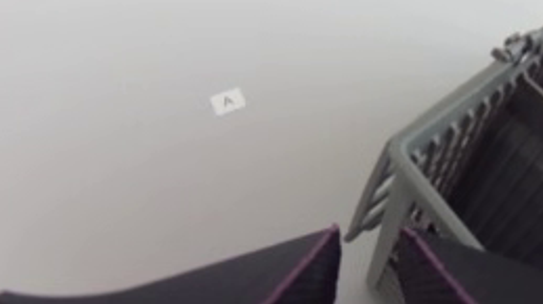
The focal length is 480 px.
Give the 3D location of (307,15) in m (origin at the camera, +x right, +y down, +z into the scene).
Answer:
(0.022, -0.091, 0.308)

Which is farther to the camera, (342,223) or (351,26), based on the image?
(351,26)

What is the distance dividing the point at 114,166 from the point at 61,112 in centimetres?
6.0

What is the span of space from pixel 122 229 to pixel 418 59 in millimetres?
200

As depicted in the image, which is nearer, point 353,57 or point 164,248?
point 164,248

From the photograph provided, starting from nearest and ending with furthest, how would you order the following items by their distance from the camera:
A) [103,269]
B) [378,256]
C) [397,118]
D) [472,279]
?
[472,279] → [378,256] → [103,269] → [397,118]

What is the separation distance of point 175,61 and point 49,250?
0.138 m

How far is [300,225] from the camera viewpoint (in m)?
0.230

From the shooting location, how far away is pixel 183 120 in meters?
0.269

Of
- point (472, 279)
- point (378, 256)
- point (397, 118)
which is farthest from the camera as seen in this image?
point (397, 118)

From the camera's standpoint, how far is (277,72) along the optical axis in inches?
11.12

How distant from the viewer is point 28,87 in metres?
0.293

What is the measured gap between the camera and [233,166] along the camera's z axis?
25.0 centimetres

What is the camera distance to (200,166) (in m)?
0.252

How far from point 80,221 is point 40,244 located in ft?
0.089

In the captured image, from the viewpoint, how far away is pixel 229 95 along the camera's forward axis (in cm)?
27.6

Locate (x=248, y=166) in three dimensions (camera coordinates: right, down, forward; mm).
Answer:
(-12, 8, 250)

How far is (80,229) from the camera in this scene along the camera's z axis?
23.6 cm

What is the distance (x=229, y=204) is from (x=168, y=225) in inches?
1.30

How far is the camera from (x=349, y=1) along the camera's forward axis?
12.36 inches

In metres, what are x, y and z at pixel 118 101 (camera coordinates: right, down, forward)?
(-0.094, -0.029, 0.279)

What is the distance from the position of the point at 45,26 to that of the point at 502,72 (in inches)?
12.44
